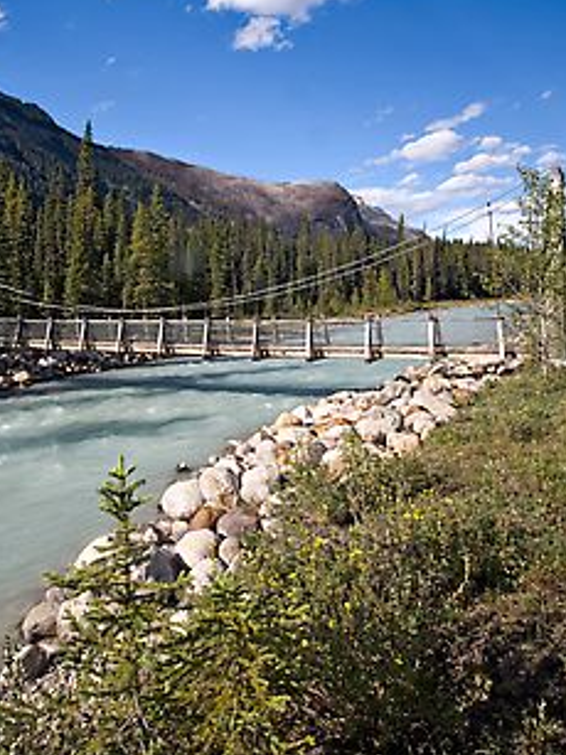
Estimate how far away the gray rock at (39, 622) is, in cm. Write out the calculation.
Opposite edges: (40, 602), (40, 640)
Real span: about 30.0 cm
Span in the image = 640 - 602 = 38 px
Focal length: about 610 px
Distance from the camera = focal length * real span / span in the image = 610 * 30.0 / 38 = 481.6 cm
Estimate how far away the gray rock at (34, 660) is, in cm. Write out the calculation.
Opposite edges: (32, 643), (32, 680)
Real span: about 24.6 cm
Span in the image = 680 - 643 = 37 px
Distance from the camera = focal length * real span / span in the image = 610 * 24.6 / 37 = 405.6 cm
